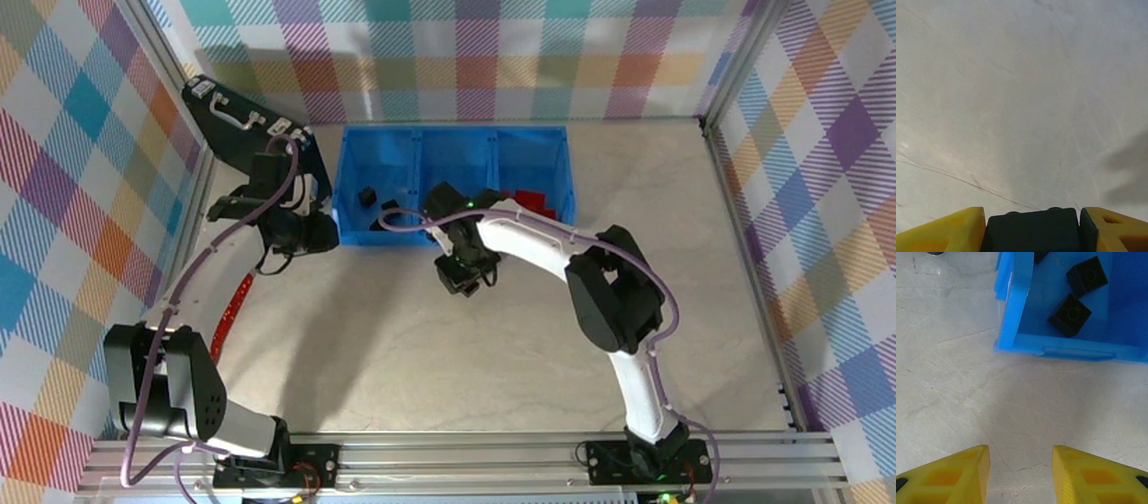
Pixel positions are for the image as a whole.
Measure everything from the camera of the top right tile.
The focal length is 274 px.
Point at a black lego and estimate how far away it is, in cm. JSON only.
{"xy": [1031, 240], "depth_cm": 7.9}
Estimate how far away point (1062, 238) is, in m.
0.078
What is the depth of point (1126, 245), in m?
0.071
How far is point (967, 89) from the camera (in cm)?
10.8
